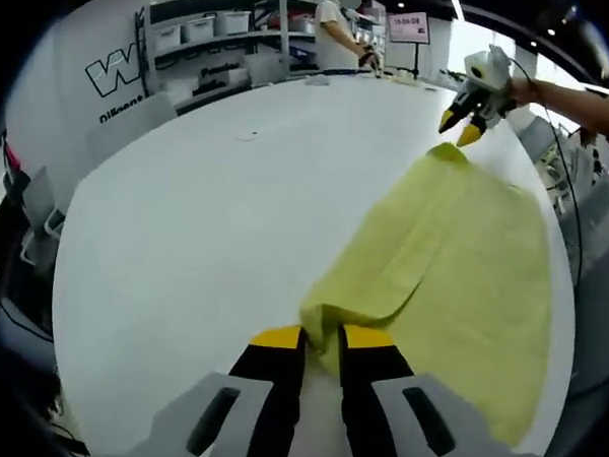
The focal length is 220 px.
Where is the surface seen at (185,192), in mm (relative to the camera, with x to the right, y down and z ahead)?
(-160, -48, 255)

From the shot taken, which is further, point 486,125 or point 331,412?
point 486,125

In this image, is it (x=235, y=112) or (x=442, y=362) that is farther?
(x=235, y=112)

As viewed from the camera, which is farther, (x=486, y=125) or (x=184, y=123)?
(x=184, y=123)

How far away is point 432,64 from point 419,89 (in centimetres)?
302.2

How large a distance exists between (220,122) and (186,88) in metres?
1.596

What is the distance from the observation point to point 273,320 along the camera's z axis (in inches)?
5.32

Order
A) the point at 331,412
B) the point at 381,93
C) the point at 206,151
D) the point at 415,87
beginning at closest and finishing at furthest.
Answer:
the point at 331,412 → the point at 206,151 → the point at 381,93 → the point at 415,87

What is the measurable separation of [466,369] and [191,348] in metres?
0.190

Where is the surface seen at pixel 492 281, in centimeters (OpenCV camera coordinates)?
(16.4, 4.6, 13.0)

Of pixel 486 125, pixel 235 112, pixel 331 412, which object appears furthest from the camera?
pixel 235 112

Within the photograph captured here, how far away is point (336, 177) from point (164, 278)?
0.213m

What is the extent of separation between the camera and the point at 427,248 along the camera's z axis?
16.2 cm

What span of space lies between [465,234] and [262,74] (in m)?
2.275

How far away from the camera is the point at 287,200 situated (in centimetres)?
22.3

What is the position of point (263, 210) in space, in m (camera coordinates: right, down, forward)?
(-0.042, -0.018, 0.214)

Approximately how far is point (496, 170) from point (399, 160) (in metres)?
0.221

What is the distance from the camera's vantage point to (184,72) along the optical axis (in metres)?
1.646

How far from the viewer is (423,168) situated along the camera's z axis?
0.251 m

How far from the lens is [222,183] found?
25.9 centimetres

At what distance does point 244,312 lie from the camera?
140mm

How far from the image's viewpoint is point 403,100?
606 millimetres

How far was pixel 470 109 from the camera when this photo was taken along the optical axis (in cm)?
24.2
